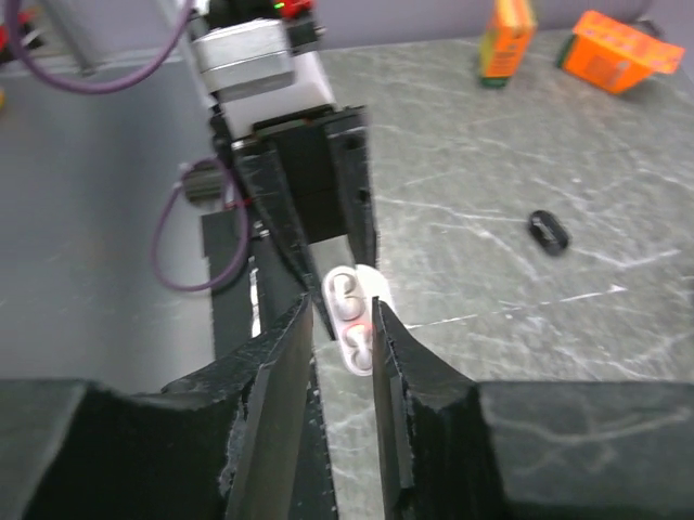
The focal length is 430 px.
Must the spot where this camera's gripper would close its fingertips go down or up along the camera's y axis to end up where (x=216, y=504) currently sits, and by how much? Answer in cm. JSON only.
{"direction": "down", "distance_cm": 1.8}

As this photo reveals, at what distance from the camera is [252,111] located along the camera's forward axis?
23.5 cm

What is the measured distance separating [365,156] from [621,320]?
491mm

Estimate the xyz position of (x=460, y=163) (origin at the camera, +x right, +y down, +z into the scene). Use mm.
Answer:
(161, -145, 652)

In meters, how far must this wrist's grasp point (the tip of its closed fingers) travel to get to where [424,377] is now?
0.071

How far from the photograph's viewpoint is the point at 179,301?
53.9cm

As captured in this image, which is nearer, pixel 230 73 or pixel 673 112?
pixel 230 73

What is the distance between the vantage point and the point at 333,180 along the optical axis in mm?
269

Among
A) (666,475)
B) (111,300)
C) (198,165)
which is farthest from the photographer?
(198,165)

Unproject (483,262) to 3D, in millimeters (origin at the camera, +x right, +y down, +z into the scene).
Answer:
(176, 7, 584)

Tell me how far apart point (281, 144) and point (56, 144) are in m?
0.576

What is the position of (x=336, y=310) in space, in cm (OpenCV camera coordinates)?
(-1.1, 3.0, 24.8)

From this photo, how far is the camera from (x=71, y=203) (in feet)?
1.943

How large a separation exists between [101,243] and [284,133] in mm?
452

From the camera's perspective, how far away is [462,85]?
28.43 inches

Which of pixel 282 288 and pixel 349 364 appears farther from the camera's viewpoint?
pixel 282 288

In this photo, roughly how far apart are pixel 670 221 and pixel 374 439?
0.536 m

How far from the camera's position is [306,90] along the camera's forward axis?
0.769 ft

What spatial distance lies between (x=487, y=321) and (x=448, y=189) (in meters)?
0.204

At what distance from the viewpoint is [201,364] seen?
0.508 meters

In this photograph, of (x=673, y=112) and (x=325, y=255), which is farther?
(x=673, y=112)

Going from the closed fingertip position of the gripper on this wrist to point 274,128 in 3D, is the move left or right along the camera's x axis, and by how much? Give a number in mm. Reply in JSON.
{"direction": "left", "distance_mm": 39}

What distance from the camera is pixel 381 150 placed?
0.656 m

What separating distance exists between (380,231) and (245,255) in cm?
18.5

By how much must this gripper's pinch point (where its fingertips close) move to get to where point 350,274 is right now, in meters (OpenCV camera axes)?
(0.003, -0.009, 0.103)

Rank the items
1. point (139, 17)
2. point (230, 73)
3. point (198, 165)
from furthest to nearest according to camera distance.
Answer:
point (139, 17), point (198, 165), point (230, 73)

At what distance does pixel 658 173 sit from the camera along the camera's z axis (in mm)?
663
